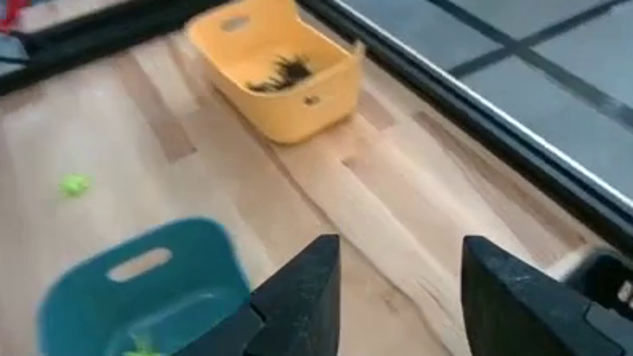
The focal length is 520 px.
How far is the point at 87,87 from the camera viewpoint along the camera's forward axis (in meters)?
0.532

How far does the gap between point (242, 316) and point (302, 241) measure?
0.287 metres

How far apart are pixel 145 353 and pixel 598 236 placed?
11.34 inches

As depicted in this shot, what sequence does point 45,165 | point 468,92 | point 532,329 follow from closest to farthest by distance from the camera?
point 532,329
point 468,92
point 45,165

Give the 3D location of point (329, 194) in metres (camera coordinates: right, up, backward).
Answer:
(0.010, -0.012, -0.384)

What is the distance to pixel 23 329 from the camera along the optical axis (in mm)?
341

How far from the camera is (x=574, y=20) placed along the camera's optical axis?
6.687 feet

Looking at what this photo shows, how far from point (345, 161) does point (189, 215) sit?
0.402ft

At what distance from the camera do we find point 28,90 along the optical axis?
1.776ft

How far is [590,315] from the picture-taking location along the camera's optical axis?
0.069 metres

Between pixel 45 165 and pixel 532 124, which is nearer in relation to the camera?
pixel 45 165

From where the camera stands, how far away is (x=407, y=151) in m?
0.404

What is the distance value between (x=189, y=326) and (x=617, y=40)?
82.75 inches

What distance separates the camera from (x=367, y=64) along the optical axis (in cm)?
49.6

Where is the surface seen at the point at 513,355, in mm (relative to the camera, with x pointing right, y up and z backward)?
(30, -27, -78)

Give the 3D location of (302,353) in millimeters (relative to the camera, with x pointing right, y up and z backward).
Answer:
(-2, -22, -67)

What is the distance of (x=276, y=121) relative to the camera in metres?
0.406

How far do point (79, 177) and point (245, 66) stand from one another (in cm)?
17.5

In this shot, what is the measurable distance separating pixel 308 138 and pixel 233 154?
62mm

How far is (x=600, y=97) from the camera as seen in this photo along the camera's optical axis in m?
1.695

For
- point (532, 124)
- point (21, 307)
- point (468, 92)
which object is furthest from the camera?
point (532, 124)

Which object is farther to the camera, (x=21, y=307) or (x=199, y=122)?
(x=199, y=122)
